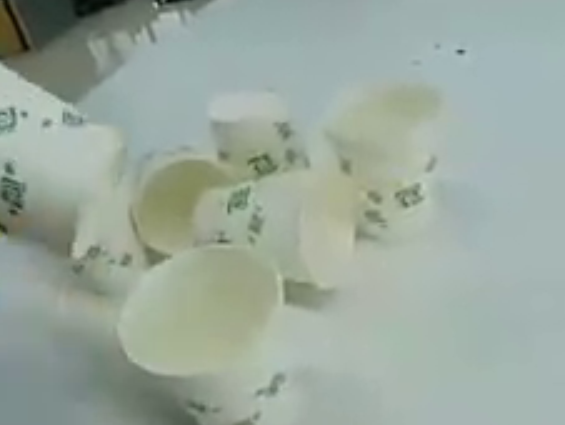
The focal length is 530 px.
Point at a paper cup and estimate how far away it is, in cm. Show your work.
Position in the image: (201, 313)
Opposite edges: (124, 351), (266, 342)
Span in the image = sqrt((266 - 124)^2 + (351 - 342)^2) = 142 px
Real span: about 5.9 cm
Depth = focal length * real span / span in the image = 530 * 5.9 / 142 = 22.0 cm
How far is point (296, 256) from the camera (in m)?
0.287
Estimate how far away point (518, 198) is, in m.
0.332
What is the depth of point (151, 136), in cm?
56.4
